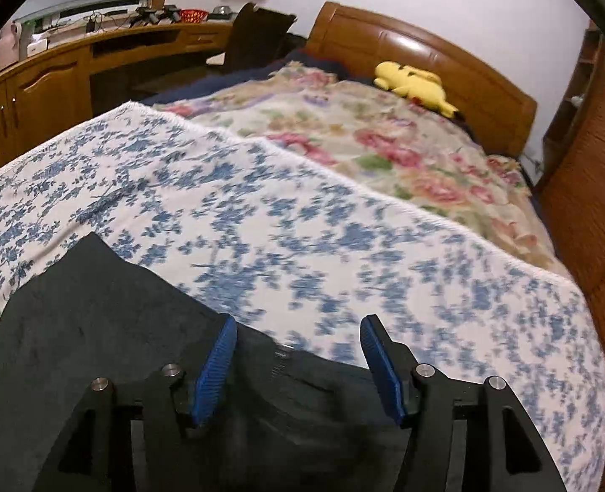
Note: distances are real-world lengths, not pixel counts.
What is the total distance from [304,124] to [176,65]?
2.817 feet

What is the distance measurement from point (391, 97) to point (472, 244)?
0.98 metres

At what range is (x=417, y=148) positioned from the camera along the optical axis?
0.86 m

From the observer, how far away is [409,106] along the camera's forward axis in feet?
3.66

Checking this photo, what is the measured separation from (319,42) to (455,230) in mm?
1416

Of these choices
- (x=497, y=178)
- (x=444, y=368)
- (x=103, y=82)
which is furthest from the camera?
(x=497, y=178)

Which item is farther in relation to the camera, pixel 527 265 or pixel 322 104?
pixel 322 104

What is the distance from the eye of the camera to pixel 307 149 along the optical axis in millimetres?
614

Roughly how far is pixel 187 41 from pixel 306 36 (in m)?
0.77

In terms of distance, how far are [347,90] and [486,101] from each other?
0.86 metres

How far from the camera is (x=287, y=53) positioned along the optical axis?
108.6 centimetres

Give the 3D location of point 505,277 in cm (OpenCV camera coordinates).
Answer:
(43.3, 6.4, 44.2)

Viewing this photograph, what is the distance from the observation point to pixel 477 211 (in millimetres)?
614

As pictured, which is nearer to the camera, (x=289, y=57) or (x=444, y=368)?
(x=444, y=368)

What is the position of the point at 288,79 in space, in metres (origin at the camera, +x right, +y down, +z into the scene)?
(-0.063, -0.780, 1.067)

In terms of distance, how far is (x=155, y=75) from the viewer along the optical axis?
91.0 cm

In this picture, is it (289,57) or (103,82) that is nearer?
(103,82)

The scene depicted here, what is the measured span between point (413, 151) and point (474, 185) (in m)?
0.25

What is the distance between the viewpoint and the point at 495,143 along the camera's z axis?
1.18 metres

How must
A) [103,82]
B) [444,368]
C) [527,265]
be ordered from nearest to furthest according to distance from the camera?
[444,368]
[527,265]
[103,82]

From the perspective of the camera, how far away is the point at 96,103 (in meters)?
0.71

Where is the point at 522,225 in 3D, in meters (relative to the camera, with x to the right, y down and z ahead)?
(0.728, -0.074, 0.649)

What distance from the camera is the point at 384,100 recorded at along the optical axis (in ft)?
3.67
